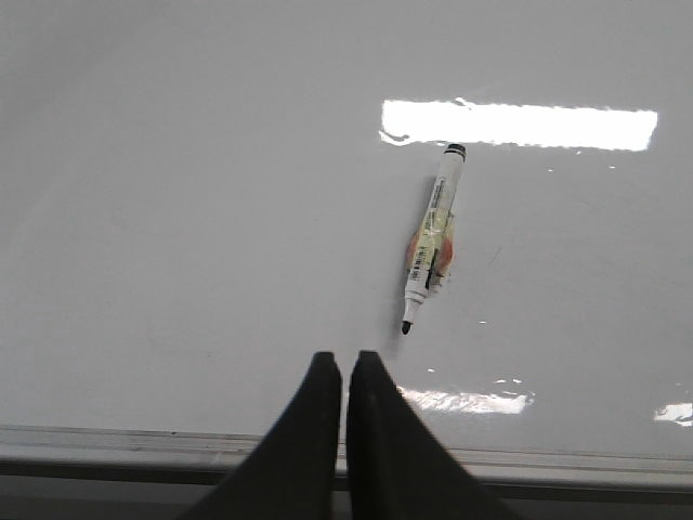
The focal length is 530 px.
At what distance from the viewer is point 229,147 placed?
388mm

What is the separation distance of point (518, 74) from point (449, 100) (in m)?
0.062

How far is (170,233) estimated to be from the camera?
36.2 centimetres

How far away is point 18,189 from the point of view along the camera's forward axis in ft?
1.201

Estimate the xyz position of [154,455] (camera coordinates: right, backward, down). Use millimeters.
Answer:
(-112, -313, 126)

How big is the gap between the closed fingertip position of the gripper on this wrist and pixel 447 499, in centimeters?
5.2

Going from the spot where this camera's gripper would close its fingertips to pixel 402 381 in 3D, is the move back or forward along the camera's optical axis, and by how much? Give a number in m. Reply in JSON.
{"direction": "forward", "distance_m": 0.222}

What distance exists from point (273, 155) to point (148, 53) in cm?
12.9

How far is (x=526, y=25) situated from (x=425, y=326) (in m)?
0.269

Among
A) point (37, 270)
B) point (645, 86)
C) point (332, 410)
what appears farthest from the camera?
point (645, 86)

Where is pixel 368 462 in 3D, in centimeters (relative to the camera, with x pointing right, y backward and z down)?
(0.3, -7.9, 3.3)

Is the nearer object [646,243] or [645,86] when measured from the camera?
[646,243]

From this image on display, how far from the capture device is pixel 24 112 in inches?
15.24

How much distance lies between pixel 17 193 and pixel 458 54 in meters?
0.340

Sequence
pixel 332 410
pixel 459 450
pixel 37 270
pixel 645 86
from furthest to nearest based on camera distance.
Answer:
pixel 645 86, pixel 37 270, pixel 459 450, pixel 332 410

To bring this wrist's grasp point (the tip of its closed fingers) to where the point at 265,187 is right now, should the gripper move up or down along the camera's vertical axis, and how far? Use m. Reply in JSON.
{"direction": "up", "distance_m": 0.069}

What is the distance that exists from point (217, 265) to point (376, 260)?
0.351ft

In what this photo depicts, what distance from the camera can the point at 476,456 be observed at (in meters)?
0.325

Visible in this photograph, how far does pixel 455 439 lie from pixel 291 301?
133 millimetres

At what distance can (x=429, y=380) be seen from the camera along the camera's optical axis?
13.37 inches

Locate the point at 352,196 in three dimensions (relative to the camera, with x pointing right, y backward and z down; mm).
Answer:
(4, -381, -30)

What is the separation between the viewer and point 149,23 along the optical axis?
1.383 feet

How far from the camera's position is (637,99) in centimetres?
42.5

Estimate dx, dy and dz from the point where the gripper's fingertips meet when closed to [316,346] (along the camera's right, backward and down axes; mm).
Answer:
(-19, -226, 36)

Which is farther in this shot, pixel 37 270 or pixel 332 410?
pixel 37 270

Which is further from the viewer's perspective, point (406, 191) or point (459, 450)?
point (406, 191)

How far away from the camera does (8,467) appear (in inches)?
12.06
